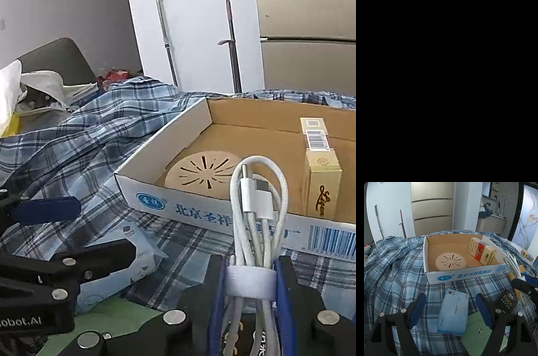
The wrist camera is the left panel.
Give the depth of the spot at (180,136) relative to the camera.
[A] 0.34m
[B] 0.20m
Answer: A
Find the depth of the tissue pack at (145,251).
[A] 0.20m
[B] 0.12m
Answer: A
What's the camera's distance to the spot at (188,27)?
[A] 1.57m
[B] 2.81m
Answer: A
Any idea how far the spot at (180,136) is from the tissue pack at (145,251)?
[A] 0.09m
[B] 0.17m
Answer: B
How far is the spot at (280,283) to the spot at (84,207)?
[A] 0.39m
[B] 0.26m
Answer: B
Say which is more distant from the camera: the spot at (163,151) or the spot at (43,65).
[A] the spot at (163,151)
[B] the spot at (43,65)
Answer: B
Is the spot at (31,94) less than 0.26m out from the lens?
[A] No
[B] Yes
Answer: A
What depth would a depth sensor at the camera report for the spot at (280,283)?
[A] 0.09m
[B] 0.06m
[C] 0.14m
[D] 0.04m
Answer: A
